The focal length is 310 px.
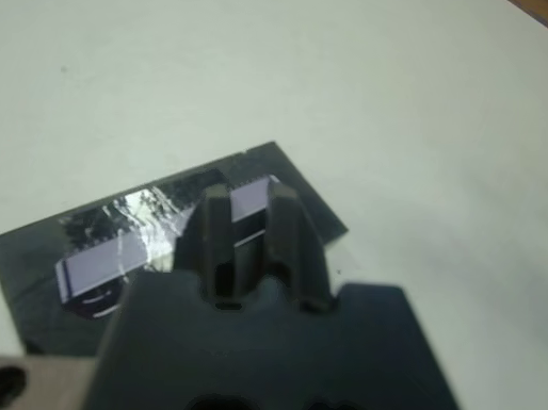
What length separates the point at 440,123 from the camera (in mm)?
253

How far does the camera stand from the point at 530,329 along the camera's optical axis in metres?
0.151

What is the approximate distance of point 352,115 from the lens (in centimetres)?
22.6

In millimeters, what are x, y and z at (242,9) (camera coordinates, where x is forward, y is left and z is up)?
(284, 28, 173)

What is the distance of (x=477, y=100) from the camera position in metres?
0.294

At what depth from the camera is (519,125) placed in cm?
28.7

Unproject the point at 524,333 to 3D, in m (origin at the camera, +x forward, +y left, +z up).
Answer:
(0.149, -0.114, -0.059)

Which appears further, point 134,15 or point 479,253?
point 134,15

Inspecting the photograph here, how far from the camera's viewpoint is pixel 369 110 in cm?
23.7

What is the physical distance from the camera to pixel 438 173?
0.692ft

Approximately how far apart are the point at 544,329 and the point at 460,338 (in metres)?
0.049

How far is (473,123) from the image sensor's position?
0.267 metres

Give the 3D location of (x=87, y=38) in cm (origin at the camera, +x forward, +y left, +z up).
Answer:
(20.0, 12.1, 10.9)

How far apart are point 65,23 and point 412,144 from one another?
9.70 inches

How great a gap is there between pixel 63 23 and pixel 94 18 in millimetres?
22

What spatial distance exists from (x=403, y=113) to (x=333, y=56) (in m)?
0.077

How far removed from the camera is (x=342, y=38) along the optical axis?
30.0 centimetres

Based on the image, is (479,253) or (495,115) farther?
(495,115)

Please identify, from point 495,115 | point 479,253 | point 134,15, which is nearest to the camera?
point 479,253

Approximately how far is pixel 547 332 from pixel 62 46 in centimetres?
30.6

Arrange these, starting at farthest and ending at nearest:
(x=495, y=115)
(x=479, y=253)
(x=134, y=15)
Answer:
1. (x=495, y=115)
2. (x=134, y=15)
3. (x=479, y=253)

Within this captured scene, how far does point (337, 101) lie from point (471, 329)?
162 mm
